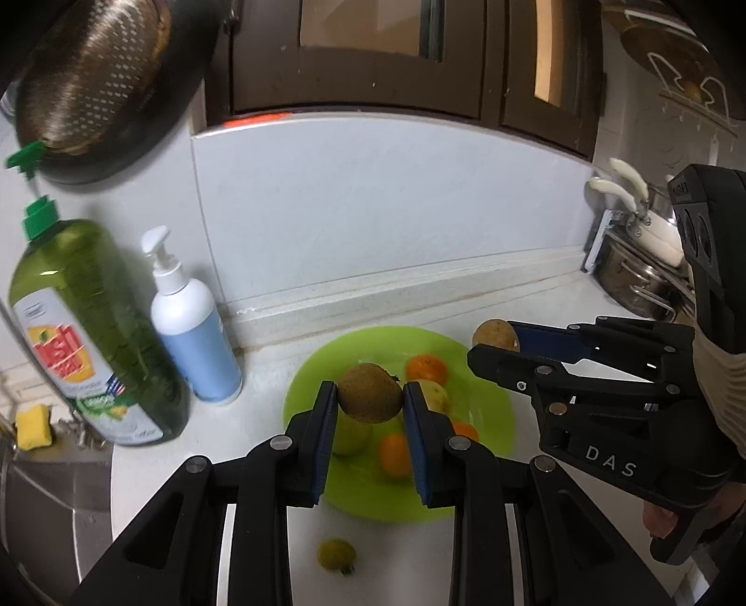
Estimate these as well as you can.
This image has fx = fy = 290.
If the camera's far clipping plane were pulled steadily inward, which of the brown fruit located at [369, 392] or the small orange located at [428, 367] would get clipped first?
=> The small orange.
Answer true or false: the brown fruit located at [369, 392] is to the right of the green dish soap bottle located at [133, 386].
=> True.
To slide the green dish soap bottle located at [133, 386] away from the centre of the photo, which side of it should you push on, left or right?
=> Right.
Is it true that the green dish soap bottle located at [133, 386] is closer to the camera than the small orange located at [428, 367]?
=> Yes.
